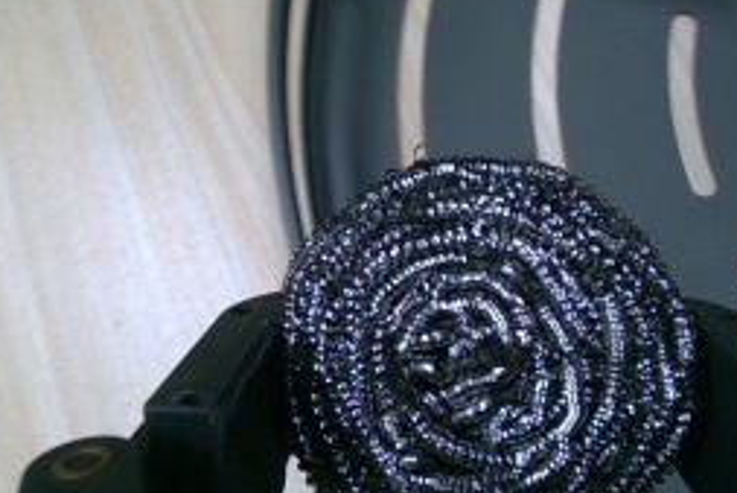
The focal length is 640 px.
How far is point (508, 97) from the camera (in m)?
0.189
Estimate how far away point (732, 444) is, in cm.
7.7
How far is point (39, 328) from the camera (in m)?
0.191
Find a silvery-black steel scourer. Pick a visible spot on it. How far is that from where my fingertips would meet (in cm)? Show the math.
Where the fingertips would meet: at (465, 325), depth ≈ 11.2 cm
Silvery-black steel scourer: at (490, 331), depth ≈ 7.3 cm
Forward = object depth - fingertip depth = 7.3 - 11.2 = -3.9 cm
Right of the fingertips ≈ 0.0 cm
Down from the fingertips ≈ -0.2 cm
Total distance = sqrt(forward^2 + right^2 + down^2) = sqrt((-3.9)^2 + 0.0^2 + (-0.2)^2) = 3.9 cm
